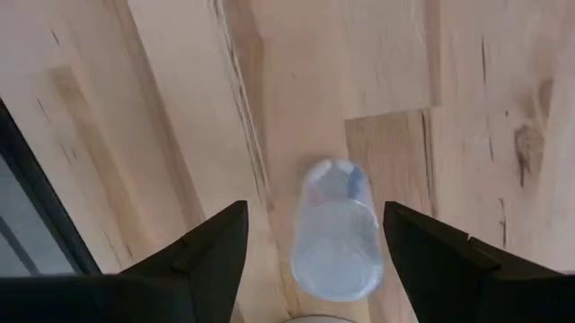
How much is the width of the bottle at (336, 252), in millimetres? That'd be about 30 mm.
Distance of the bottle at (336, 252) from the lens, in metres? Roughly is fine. It's about 0.10 m away.
